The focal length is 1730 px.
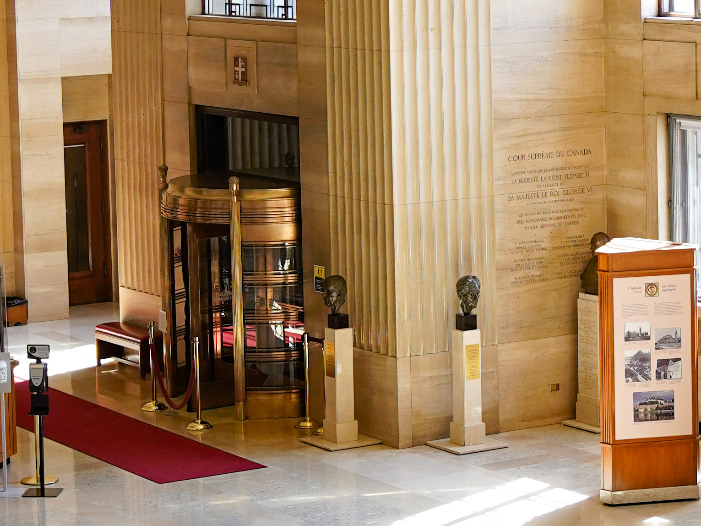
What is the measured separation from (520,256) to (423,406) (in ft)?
4.89

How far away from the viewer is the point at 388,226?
13508 millimetres

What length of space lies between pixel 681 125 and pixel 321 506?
4311 mm

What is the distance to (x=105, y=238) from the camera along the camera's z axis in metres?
21.5

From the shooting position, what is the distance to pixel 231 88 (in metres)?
15.9

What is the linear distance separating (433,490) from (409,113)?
298 cm

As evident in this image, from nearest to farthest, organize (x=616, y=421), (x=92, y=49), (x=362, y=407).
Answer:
(x=616, y=421) < (x=362, y=407) < (x=92, y=49)

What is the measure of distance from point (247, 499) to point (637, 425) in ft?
9.05

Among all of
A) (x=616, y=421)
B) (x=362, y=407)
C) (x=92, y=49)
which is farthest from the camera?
(x=92, y=49)

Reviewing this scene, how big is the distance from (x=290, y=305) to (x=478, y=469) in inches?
106

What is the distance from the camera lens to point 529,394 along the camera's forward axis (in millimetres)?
14346

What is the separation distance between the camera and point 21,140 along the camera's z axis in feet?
64.8

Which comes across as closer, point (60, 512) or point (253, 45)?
point (60, 512)

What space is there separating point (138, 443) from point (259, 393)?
53.2 inches

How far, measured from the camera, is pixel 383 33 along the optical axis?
13.3m

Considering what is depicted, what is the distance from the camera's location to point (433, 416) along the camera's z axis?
13.8 m

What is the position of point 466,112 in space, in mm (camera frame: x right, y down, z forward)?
(910, -1185, 13598)

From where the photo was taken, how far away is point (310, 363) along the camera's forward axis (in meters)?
14.5

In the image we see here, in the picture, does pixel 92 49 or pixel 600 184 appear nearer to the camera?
pixel 600 184

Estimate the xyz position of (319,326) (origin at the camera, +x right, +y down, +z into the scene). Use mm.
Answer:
(-257, 529, 14612)

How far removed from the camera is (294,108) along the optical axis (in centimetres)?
1495

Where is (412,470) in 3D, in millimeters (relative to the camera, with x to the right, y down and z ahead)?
(466, 1547, 12945)
